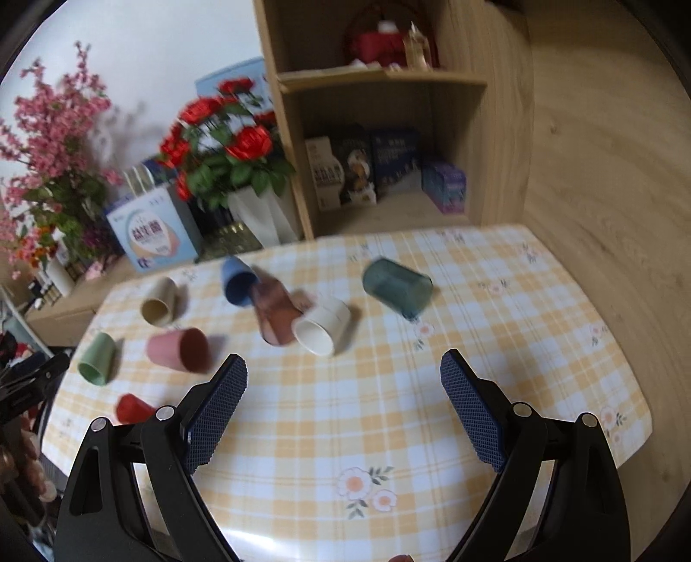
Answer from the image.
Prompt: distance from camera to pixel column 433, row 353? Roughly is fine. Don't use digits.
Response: thirty-five centimetres

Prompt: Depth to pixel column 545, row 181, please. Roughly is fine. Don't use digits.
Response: forty-three centimetres

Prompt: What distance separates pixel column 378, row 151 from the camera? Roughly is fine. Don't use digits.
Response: seventy-two centimetres

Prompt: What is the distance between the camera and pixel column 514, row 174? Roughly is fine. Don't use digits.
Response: forty-nine centimetres

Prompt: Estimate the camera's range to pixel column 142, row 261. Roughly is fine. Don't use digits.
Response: seventy centimetres

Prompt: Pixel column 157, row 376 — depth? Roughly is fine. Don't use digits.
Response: thirty-seven centimetres

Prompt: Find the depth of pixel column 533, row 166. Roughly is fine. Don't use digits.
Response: forty-six centimetres

